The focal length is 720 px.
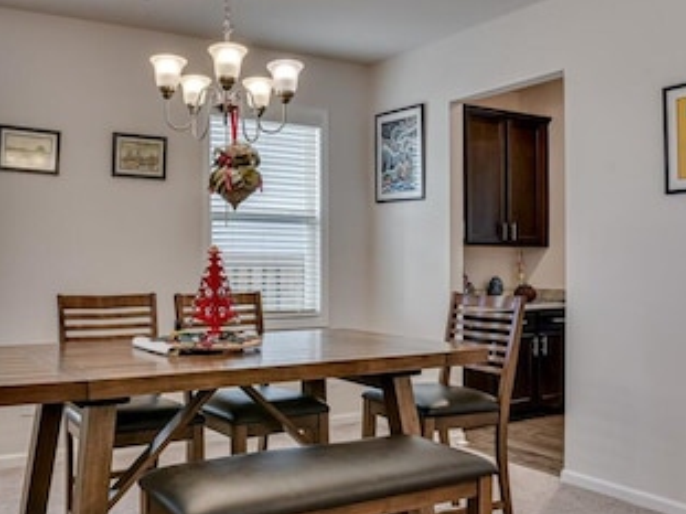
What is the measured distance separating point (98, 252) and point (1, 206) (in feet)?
1.98

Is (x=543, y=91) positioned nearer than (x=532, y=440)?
No

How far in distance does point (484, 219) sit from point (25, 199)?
3141 millimetres

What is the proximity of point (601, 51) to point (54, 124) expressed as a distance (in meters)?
2.92

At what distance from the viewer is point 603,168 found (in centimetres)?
377

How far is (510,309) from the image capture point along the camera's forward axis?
321 centimetres

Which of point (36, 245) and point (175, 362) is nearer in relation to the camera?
point (175, 362)

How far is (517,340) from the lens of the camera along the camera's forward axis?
3153mm

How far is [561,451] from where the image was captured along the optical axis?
4543mm

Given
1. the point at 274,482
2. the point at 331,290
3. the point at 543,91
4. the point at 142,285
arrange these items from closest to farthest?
the point at 274,482 → the point at 142,285 → the point at 331,290 → the point at 543,91

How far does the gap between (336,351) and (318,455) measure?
0.48 meters

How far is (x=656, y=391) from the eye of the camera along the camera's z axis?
353 cm

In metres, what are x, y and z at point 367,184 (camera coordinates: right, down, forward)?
(0.15, -0.52, 5.21)

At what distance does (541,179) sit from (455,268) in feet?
5.24

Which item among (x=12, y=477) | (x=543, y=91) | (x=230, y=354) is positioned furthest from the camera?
(x=543, y=91)

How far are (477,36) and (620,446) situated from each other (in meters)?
2.39

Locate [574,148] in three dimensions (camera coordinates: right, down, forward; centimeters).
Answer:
(116, -56, 389)

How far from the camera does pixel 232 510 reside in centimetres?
169

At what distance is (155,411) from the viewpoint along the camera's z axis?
2.73 metres

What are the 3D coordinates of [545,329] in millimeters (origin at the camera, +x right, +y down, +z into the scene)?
(1432, 526, 5455)

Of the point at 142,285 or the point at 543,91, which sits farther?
the point at 543,91

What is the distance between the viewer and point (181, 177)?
4398 mm

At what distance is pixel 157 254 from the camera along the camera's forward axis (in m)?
4.29
